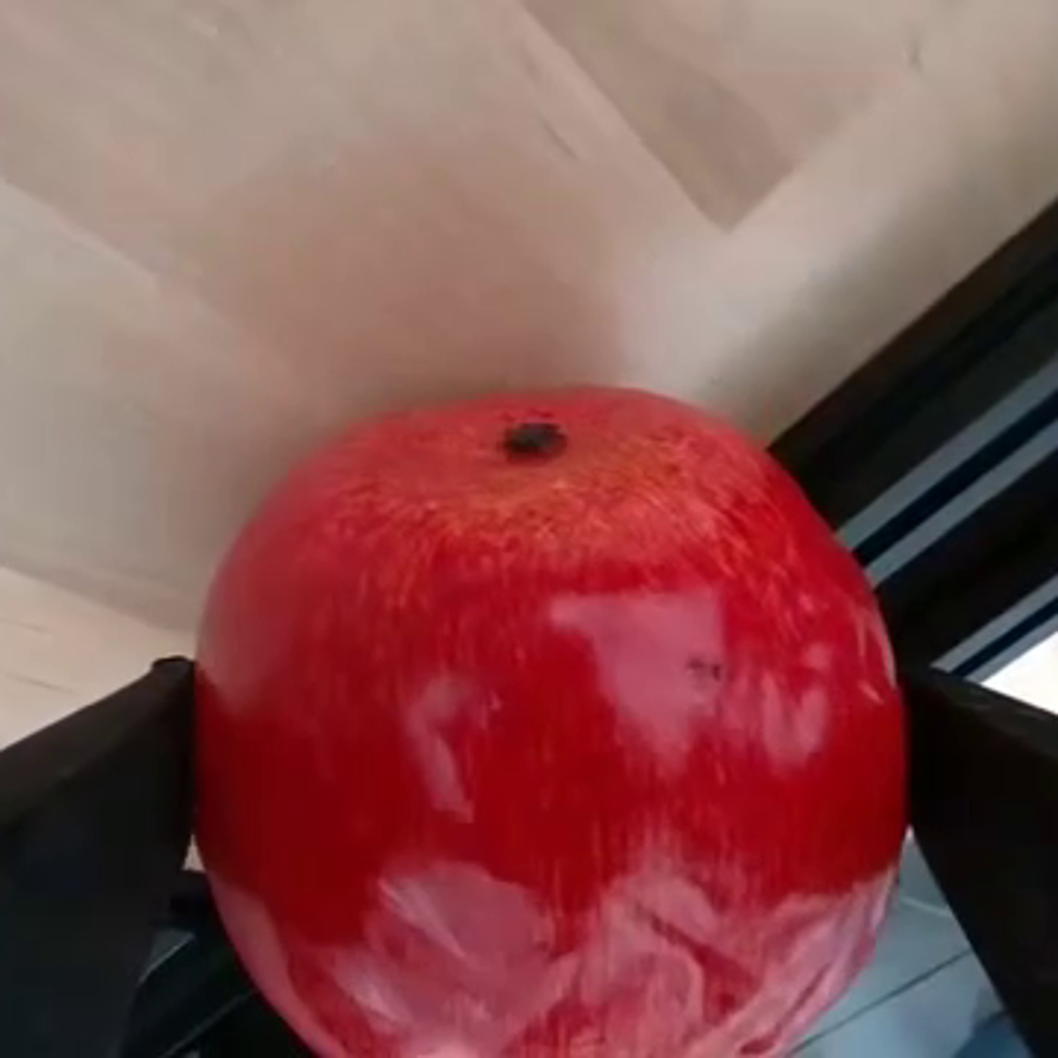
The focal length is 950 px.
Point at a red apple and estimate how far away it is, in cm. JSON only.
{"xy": [551, 733], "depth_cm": 7.7}
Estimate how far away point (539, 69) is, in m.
0.095
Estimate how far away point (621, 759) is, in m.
0.077
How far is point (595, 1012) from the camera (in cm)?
8.0
